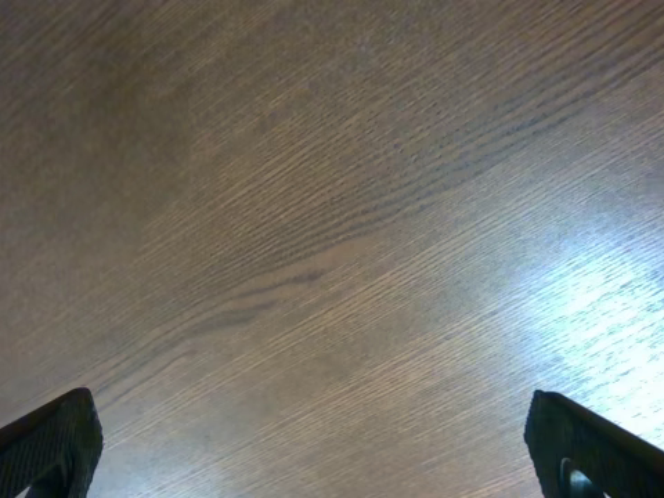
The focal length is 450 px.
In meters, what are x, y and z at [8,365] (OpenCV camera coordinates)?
(-0.218, 0.079, 0.294)

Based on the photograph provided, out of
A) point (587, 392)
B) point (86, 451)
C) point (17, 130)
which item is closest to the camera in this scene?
point (86, 451)

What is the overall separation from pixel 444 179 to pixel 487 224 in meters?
0.036

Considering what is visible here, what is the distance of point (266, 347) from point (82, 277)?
0.124 meters

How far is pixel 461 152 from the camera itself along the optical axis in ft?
0.820

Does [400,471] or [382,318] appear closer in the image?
[382,318]

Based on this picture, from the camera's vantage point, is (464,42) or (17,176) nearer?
(464,42)

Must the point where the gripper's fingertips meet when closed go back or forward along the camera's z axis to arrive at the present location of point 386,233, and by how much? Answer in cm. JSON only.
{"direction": "forward", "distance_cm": 16.7}

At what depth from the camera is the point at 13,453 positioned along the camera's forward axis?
66 millimetres

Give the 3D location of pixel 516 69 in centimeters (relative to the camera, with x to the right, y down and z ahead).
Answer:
(9.8, -9.5, 23.9)

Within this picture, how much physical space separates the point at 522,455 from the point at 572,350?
0.254 feet

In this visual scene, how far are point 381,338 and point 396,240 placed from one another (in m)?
0.062

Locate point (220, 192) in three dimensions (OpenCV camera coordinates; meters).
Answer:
(-0.065, -0.033, 0.261)

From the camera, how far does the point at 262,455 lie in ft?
0.988

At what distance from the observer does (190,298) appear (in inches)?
10.89

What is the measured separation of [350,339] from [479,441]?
10.9cm

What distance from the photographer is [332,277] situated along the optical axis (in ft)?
0.884

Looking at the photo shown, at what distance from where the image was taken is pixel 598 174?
25.0cm

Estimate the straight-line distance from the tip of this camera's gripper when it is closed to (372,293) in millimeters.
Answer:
179

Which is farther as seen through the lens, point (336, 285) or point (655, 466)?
point (336, 285)

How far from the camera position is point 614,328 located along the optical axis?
0.884 feet

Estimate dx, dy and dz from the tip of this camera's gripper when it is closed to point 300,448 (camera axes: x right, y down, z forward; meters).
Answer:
(-0.017, 0.099, 0.203)

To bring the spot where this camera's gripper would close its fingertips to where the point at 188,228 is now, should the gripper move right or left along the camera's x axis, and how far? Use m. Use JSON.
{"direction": "left", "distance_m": 0.082}

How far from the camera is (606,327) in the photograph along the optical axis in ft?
0.884

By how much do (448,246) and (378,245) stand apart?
4.1 cm

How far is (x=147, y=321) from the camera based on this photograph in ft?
0.924

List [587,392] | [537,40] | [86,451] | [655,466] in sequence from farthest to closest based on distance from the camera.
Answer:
[587,392]
[537,40]
[86,451]
[655,466]
